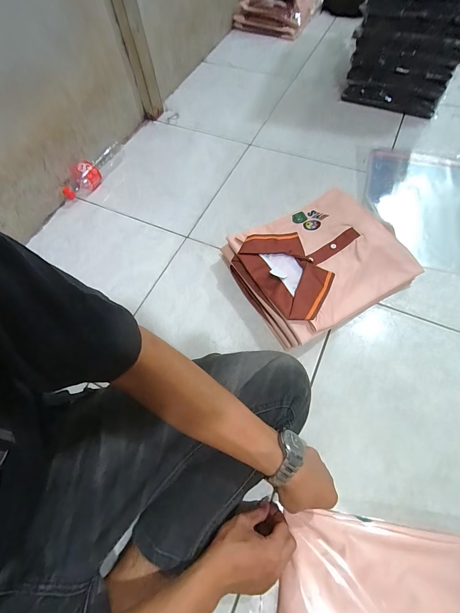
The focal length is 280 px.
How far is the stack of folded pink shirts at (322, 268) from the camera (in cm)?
60.1
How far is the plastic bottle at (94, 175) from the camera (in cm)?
78.5
